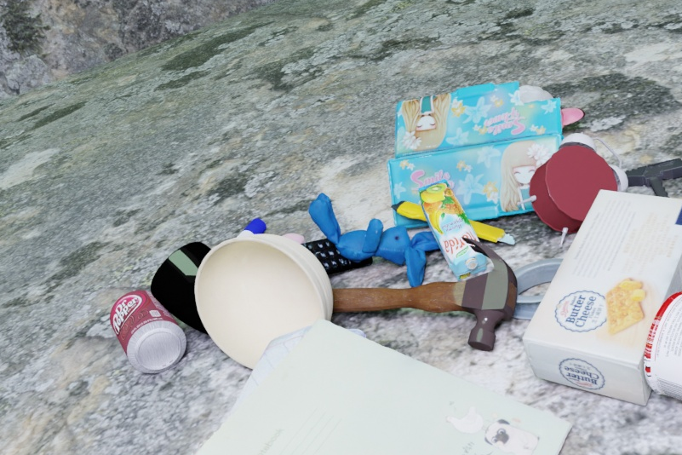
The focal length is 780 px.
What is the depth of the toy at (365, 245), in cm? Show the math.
Edges: (308, 210), (426, 261)
Physical span ~ 14.9 cm
Span in the image = sqrt((426 - 308)**2 + (261 - 210)**2) = 129 px
Distance from the camera = focal length * physical span / span in the image = 780 * 14.9 / 129 = 90.1 cm
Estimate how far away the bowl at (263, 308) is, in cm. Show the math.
Edges: (205, 329), (317, 258)
Physical span ~ 14.1 cm
Span in the image = sqrt((317 - 205)**2 + (329 - 258)**2) = 133 px
Distance from the camera = focal length * physical span / span in the image = 780 * 14.1 / 133 = 82.7 cm
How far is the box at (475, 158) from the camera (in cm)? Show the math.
Edges: (395, 136), (562, 136)
Physical span ~ 21.1 cm
Span in the image = 562 - 395 = 167 px
Distance from the camera = focal length * physical span / span in the image = 780 * 21.1 / 167 = 98.6 cm
